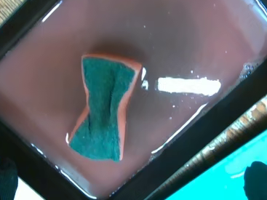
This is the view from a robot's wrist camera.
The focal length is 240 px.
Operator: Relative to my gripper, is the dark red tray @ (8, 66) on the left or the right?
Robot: left
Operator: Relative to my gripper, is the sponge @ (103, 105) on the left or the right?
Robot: left
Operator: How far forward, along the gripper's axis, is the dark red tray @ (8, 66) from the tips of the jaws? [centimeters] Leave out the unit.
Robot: 13.5
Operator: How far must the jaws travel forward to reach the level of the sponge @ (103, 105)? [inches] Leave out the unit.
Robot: 4.2
